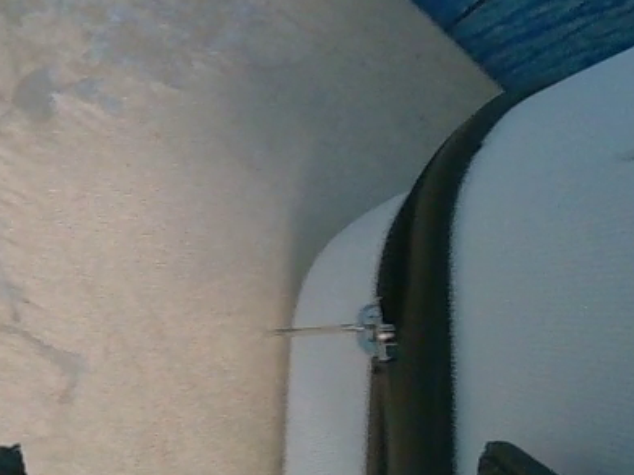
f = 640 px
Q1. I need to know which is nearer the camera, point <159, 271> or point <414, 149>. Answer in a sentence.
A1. I'd say point <159, 271>.

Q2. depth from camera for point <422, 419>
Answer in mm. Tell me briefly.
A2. Somewhere near 128mm.

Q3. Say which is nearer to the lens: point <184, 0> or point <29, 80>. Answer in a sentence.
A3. Point <29, 80> is closer.

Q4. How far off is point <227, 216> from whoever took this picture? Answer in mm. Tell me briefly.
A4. Approximately 241mm.

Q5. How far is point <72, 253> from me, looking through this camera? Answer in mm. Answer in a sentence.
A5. I'd estimate 213mm.

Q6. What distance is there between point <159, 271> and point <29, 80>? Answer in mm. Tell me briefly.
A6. Around 83mm, point to point.

